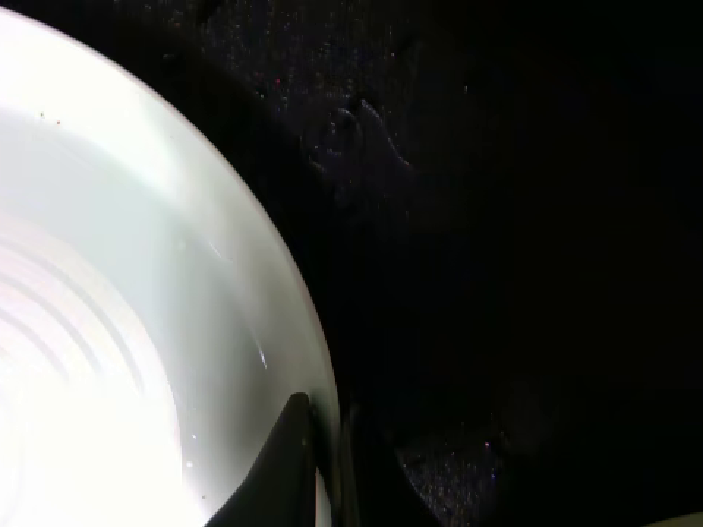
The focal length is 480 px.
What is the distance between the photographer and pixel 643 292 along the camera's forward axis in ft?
0.362

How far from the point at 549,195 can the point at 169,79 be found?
87 mm

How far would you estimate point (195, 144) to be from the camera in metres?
0.095

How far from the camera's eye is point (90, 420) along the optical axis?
10.2 cm

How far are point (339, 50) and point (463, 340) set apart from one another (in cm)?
6.9

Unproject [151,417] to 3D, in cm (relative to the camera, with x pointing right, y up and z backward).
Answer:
(-4.4, -3.4, -10.2)

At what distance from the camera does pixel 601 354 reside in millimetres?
111

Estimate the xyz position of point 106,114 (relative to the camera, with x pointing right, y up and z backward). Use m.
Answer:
(-0.050, 0.031, -0.094)

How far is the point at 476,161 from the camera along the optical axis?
10.5 centimetres

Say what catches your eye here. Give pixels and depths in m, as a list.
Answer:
- plate (32, 293): 0.100 m
- tray (561, 220): 0.108 m

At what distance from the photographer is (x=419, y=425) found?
0.110 metres

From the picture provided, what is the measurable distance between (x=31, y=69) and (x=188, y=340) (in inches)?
2.54

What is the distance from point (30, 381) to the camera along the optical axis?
0.101 meters

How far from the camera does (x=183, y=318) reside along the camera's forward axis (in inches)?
3.96

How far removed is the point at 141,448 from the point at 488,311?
0.083 meters
